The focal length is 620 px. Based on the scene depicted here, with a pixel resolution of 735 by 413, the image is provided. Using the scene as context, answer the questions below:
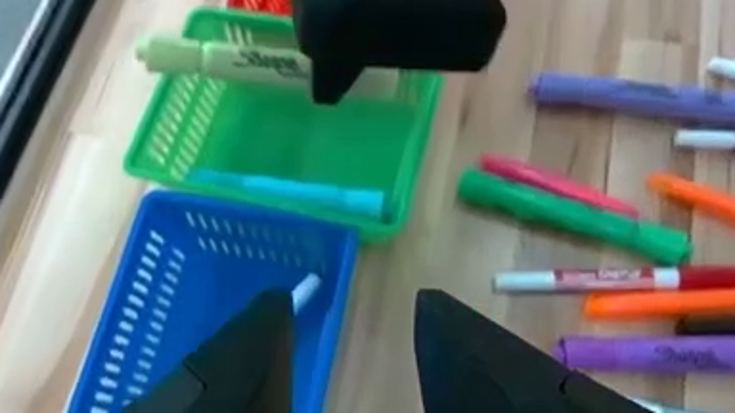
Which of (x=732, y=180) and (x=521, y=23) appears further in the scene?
(x=521, y=23)

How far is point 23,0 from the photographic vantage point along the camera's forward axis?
1620mm

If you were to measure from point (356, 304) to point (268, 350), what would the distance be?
0.882 feet

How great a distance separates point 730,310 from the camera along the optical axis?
0.328 metres

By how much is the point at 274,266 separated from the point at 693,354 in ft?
0.704

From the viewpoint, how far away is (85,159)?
0.392 m

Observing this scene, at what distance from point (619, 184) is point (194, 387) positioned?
0.339 meters

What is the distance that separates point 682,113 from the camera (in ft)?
1.208

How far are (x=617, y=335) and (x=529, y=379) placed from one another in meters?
0.279

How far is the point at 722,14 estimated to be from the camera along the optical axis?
1.330ft

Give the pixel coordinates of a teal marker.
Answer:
(278, 192)

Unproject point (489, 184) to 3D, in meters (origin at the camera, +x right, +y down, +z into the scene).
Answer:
(0.066, -0.012, 0.352)

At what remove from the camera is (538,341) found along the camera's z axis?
330mm

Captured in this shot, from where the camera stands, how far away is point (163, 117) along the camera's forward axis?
344mm

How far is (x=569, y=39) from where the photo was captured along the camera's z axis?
40.5cm

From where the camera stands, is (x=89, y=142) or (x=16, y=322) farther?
(x=89, y=142)

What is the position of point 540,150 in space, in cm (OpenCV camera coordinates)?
(10.0, -3.3, 37.5)
